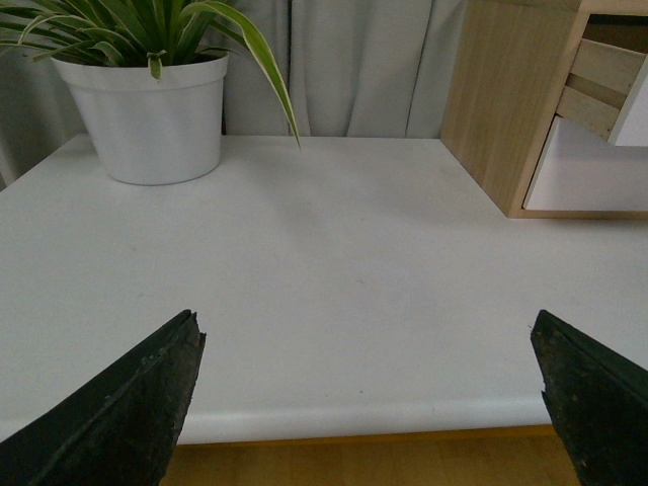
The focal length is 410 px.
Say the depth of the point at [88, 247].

366mm.

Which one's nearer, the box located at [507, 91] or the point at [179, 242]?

The point at [179, 242].

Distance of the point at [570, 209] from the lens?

440mm.

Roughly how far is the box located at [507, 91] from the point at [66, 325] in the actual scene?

473mm.

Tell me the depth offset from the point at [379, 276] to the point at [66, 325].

-64mm.

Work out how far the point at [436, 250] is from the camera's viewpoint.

390mm.

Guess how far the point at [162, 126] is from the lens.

423mm.

